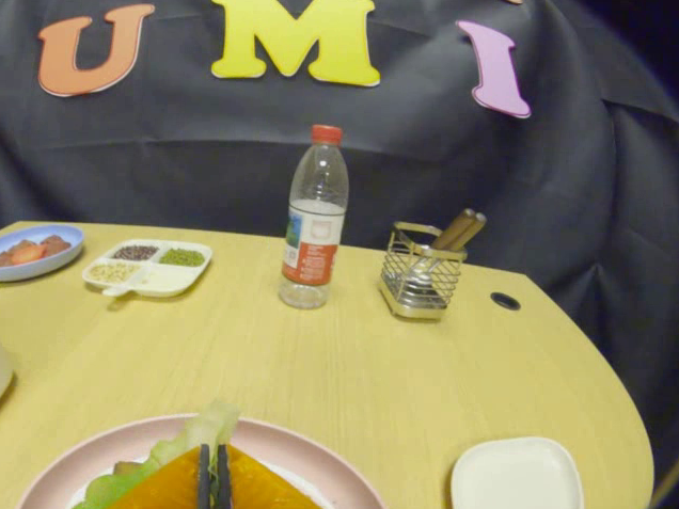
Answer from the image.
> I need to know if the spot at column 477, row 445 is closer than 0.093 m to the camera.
no
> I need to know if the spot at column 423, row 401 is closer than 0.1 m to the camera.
no
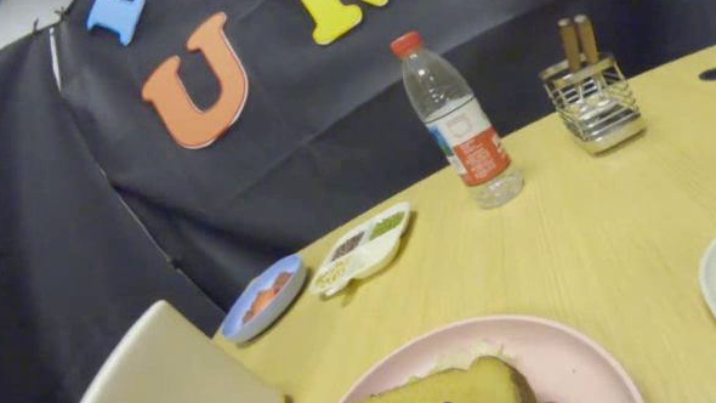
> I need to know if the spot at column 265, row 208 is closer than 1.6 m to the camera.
yes
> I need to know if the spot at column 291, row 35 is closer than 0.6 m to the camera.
no
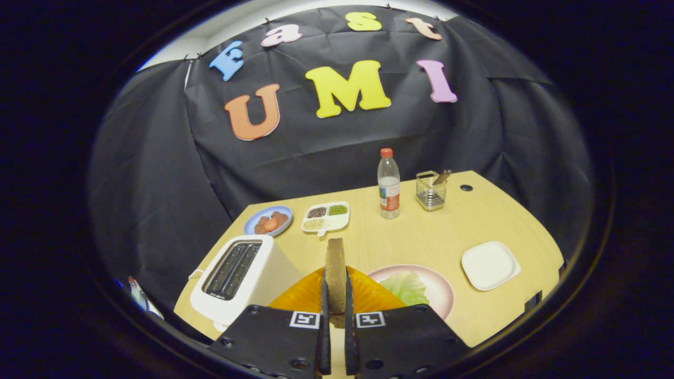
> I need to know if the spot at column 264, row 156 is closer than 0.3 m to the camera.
no
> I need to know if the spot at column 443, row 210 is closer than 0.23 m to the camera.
no
